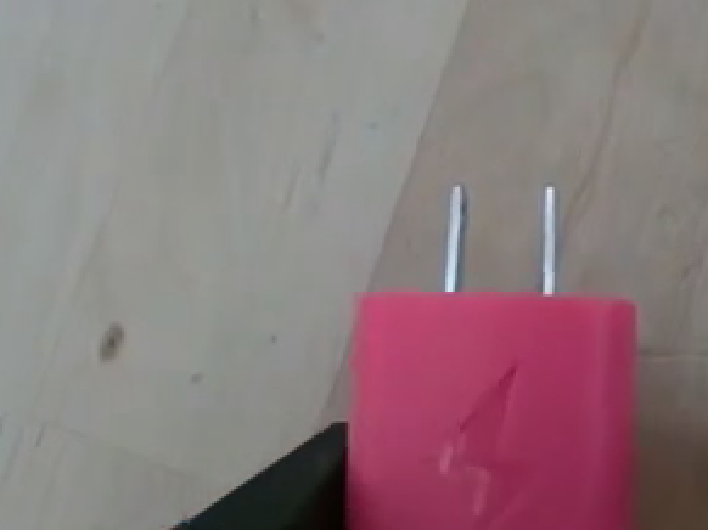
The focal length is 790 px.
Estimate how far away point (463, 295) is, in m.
0.087
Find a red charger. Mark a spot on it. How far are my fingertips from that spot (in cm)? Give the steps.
Where the fingertips would meet: pixel (539, 448), depth ≈ 11.0 cm
Red charger: pixel (490, 460), depth ≈ 8.5 cm
Ahead = object depth - fingertip depth = 8.5 - 11.0 = -2.5 cm
Right of the fingertips ≈ -0.8 cm
Down from the fingertips ≈ -0.3 cm
Distance = sqrt(ahead^2 + right^2 + down^2) = sqrt((-2.5)^2 + (-0.8)^2 + (-0.3)^2) = 2.6 cm
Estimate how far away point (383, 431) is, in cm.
8.7
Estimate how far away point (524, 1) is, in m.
0.127
